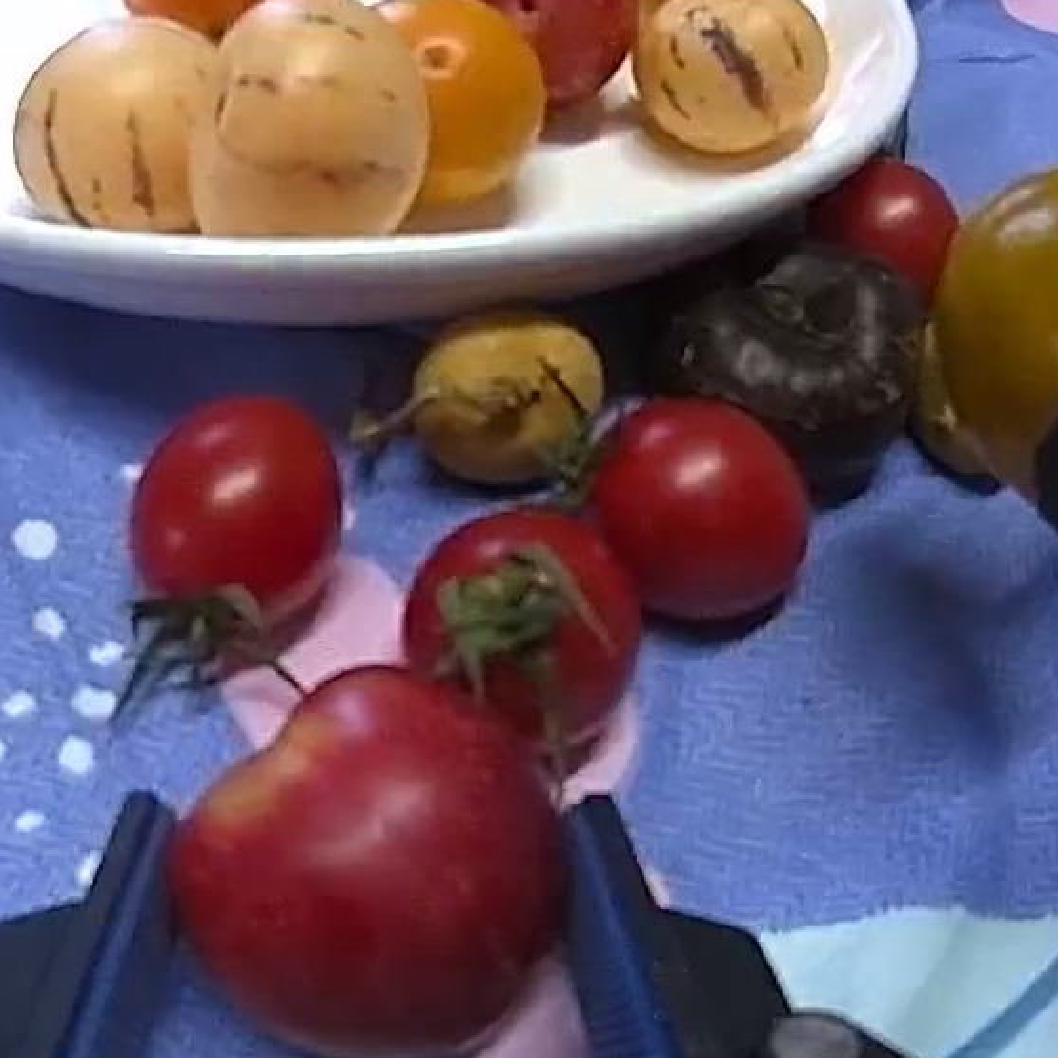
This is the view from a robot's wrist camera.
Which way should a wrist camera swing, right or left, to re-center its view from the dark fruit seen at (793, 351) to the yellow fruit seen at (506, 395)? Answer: Left
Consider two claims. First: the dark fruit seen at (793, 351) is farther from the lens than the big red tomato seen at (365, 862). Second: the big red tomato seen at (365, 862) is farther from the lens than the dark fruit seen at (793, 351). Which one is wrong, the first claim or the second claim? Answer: The second claim
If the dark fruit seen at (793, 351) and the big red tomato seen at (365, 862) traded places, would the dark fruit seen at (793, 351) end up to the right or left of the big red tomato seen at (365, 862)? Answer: Left
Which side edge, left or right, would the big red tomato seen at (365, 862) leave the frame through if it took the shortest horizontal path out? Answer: Left
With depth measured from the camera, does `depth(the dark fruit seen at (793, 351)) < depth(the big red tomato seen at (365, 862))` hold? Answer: No
